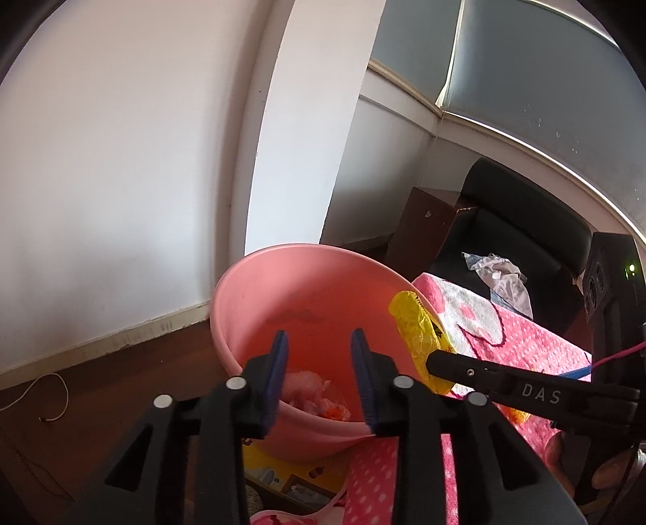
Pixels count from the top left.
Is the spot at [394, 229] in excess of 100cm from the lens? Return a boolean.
true

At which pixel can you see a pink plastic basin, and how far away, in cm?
[250, 299], 28cm

